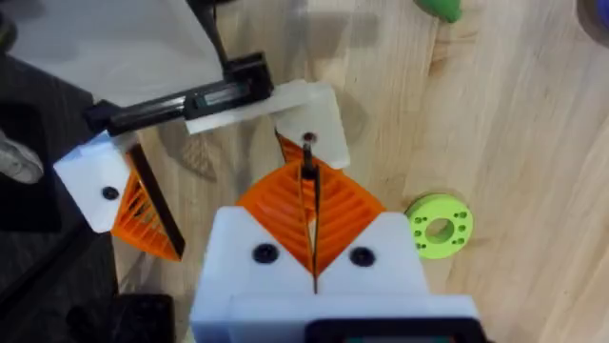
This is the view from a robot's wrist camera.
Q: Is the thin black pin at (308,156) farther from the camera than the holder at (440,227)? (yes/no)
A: No
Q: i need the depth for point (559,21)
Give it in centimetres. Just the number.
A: 37.4
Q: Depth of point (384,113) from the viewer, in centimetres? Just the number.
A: 39.8
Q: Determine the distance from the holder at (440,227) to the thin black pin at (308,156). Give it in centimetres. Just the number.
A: 32.9
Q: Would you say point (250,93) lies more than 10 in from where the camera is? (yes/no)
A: No
